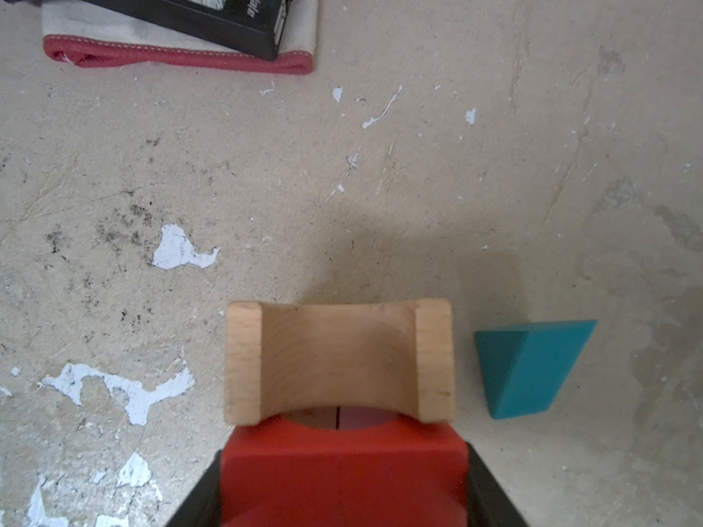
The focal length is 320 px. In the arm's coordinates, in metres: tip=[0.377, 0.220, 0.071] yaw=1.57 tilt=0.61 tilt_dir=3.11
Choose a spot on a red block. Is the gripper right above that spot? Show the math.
Red block: pixel (343, 496)
Spot straight below the gripper: (331, 468)
Gap right in the image ~ 0.002 m
Gap up in the image ~ 0.004 m
Image right, in the arm's axes = (cos(yaw), sin(yaw)) = (cos(1.57), sin(1.57)) = (0.001, 1.000)
Image up, in the arm's axes = (-sin(yaw), cos(yaw)) = (-1.000, 0.001)
Move = gap right * image right + gap up * image up = 0.002 * (0.001, 1.000) + 0.004 * (-1.000, 0.001) = (-0.004, 0.002) m
Goal = tip + move = (0.377, 0.220) + (-0.004, 0.002) = (0.373, 0.222) m
Distance to move = sqrt((-0.004)**2 + 0.002**2) = 0.004 m
Lined up (within 0.02 m)? 0.004 < 0.02, so yes
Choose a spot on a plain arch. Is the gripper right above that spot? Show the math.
Plain arch: pixel (338, 361)
Spot straight below the gripper: (331, 468)
Gap right in the image ~ 0.002 m
Gap up in the image ~ 0.029 m
Image right, in the arm's axes = (cos(yaw), sin(yaw)) = (cos(1.57), sin(1.57)) = (0.001, 1.000)
Image up, in the arm's axes = (-sin(yaw), cos(yaw)) = (-1.000, 0.001)
Move = gap right * image right + gap up * image up = 0.002 * (0.001, 1.000) + 0.029 * (-1.000, 0.001) = (-0.029, 0.002) m
Goal = tip + move = (0.377, 0.220) + (-0.029, 0.002) = (0.348, 0.222) m
Distance to move = sqrt((-0.029)**2 + 0.002**2) = 0.029 m
Lined up (within 0.02 m)? 0.029 >= 0.02, so no
